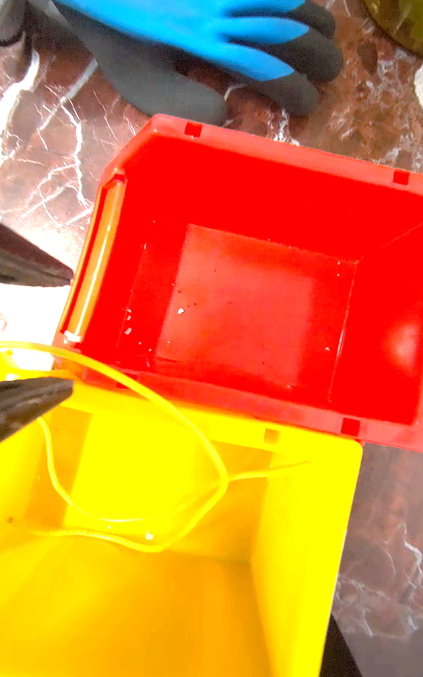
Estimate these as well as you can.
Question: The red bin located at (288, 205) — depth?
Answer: ~0.147 metres

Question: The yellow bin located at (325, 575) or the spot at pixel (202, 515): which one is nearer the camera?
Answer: the yellow bin located at (325, 575)

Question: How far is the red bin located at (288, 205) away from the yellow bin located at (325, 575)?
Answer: ~0.173 metres

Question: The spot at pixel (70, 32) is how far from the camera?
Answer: ~0.200 metres

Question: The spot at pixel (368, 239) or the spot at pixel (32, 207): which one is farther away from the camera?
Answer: the spot at pixel (32, 207)

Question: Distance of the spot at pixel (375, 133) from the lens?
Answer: ~0.200 metres

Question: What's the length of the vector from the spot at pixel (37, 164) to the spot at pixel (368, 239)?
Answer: ~0.223 metres

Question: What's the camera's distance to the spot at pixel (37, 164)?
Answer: ~0.195 metres

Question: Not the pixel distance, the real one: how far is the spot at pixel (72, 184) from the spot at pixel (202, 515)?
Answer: ~0.248 metres

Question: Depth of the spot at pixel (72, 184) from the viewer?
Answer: ~0.195 metres

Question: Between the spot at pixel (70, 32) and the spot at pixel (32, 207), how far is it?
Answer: ~0.142 metres

